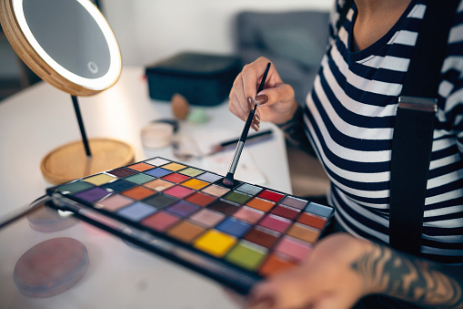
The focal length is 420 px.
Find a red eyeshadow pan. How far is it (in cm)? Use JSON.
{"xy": [160, 221], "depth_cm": 32.4}
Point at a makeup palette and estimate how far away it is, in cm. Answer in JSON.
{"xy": [197, 218], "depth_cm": 33.4}
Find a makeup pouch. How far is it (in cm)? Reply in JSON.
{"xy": [194, 77], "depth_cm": 70.6}
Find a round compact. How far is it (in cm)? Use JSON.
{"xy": [51, 267], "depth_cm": 35.9}
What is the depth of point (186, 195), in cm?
36.6
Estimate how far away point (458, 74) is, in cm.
33.6
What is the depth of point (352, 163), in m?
0.419
